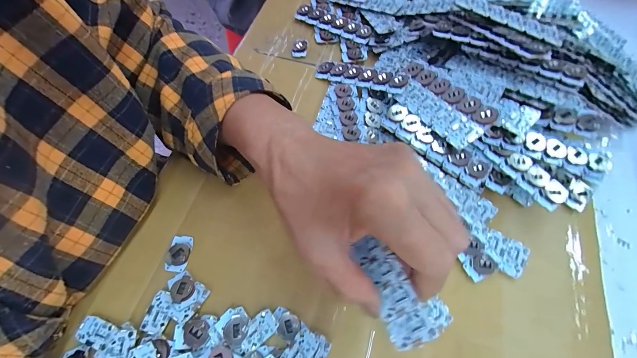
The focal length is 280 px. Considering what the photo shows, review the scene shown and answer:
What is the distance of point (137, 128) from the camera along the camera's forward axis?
0.216 m

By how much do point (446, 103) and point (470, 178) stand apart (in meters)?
0.077

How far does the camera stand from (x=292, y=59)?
348 millimetres

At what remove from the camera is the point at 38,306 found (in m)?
0.180

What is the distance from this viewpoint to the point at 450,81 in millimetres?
281

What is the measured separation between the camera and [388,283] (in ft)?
0.612

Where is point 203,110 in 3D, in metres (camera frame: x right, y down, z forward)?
(-0.087, -0.052, 0.210)

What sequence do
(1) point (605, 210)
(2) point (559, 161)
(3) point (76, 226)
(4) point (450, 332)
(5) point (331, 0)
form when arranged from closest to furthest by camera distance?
1. (3) point (76, 226)
2. (4) point (450, 332)
3. (2) point (559, 161)
4. (1) point (605, 210)
5. (5) point (331, 0)

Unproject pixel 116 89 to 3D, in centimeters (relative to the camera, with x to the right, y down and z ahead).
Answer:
(-14.3, -6.3, 19.6)

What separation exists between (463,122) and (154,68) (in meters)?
0.285

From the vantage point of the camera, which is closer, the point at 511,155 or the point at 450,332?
the point at 450,332

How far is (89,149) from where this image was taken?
201mm

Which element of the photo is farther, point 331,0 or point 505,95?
point 331,0

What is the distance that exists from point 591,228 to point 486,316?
0.140m

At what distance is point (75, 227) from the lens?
0.645 ft

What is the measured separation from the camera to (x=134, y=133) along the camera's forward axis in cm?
21.5

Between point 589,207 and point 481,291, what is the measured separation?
0.460 ft

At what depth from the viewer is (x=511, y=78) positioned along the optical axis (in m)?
0.270

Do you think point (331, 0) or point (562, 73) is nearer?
point (562, 73)

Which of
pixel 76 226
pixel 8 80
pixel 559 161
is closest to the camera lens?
pixel 8 80

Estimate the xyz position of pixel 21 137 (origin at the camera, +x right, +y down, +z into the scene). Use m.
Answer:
(-0.173, -0.024, 0.162)

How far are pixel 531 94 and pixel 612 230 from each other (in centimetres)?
15.2

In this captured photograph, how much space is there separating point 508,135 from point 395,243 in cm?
18.7
